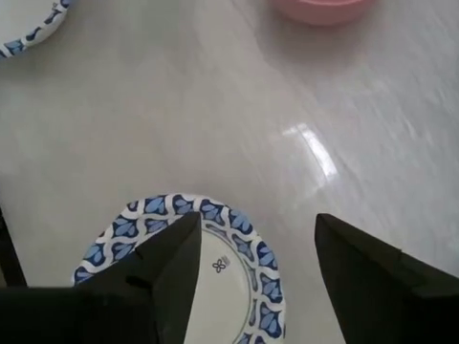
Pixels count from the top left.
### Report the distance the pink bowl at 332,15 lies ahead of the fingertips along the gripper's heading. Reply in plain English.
The pink bowl at 332,15 lies ahead of the gripper tips, along the gripper axis, by 23.9 cm.

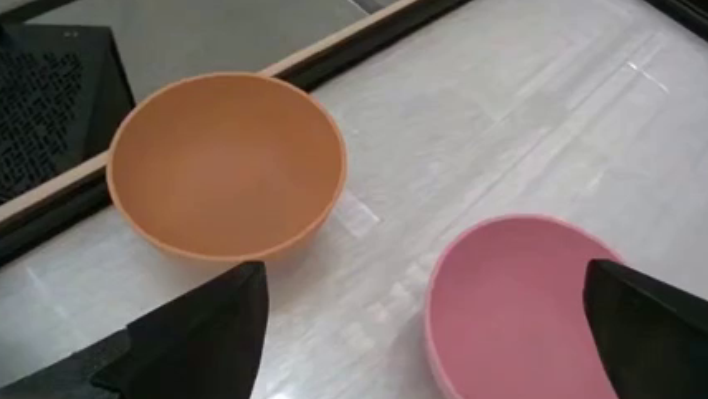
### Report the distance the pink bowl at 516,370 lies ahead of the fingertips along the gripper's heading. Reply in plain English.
The pink bowl at 516,370 lies ahead of the gripper tips, along the gripper axis, by 19.7 cm.

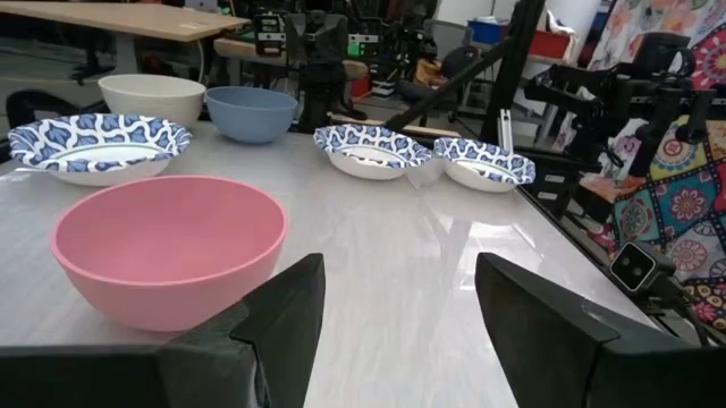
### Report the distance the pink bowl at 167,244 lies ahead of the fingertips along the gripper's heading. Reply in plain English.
The pink bowl at 167,244 lies ahead of the gripper tips, along the gripper axis, by 19.2 cm.

